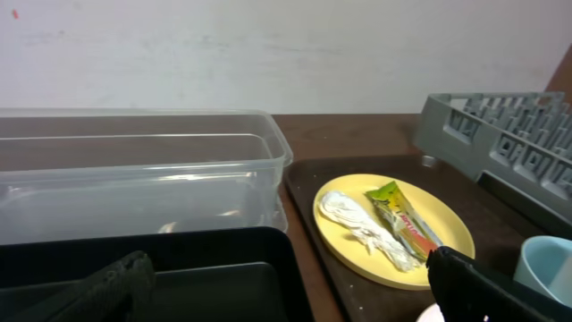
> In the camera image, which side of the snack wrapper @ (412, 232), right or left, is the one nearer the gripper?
left
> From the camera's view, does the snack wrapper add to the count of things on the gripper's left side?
no
